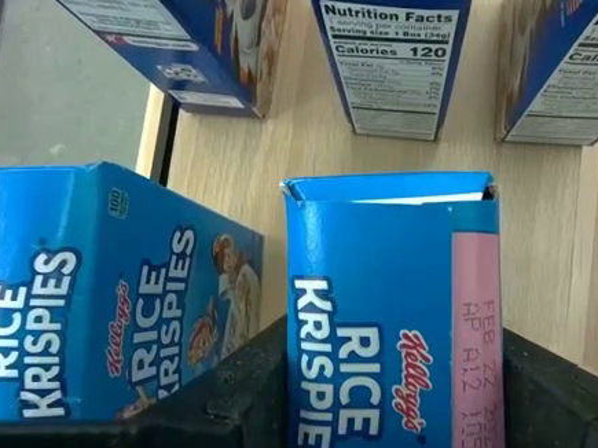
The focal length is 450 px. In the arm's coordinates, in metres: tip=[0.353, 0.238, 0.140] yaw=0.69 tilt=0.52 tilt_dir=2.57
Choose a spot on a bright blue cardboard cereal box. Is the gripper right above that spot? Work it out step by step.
Bright blue cardboard cereal box: at (395, 349)
Where the gripper would land: (383, 329)
Offset right in the picture: about 0.005 m
Offset up in the picture: about -0.003 m
Picture right, in the arm's axes = (cos(yaw), sin(yaw)) = (cos(0.69), sin(0.69)) = (0.771, 0.637)
Picture up, in the arm's axes = (-sin(yaw), cos(yaw)) = (-0.637, 0.771)
Move = offset right * picture right + offset up * picture up = 0.005 * (0.771, 0.637) + (-0.003) * (-0.637, 0.771) = (0.006, 0.001) m
New position = tip + move = (0.353, 0.238) + (0.006, 0.001) = (0.359, 0.239) m
Length of the move = sqrt(0.006^2 + 0.001^2) = 0.006 m
Lined up (within 0.02 m)? 0.006 < 0.02, so yes
